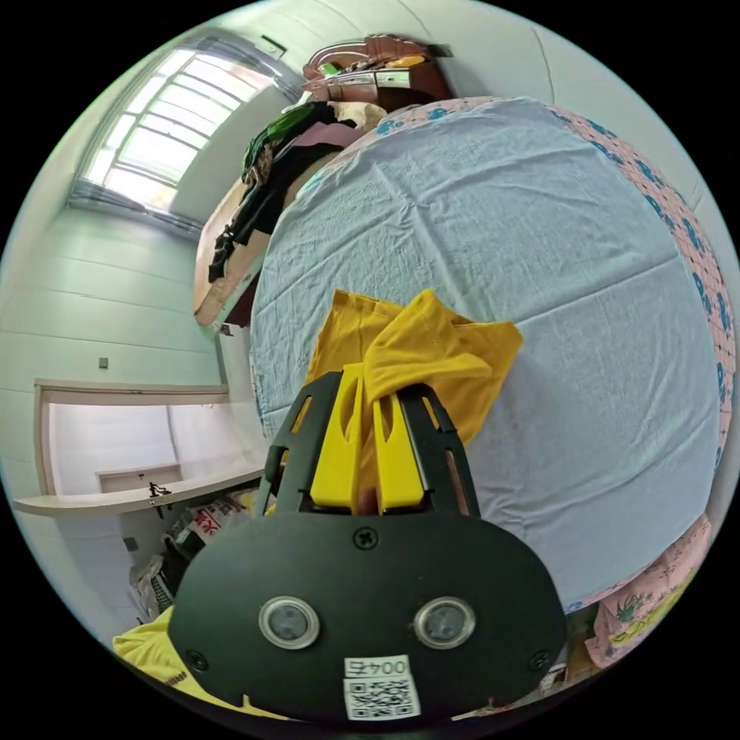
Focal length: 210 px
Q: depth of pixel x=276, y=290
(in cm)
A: 53.7 cm
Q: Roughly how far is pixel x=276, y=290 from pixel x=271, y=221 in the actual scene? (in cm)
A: 113.4 cm
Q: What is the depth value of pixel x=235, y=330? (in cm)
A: 193.3 cm
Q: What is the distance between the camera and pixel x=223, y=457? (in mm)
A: 2159 mm
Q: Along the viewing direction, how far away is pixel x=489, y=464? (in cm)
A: 29.2 cm
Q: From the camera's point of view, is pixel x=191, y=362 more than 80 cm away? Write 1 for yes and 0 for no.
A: 1
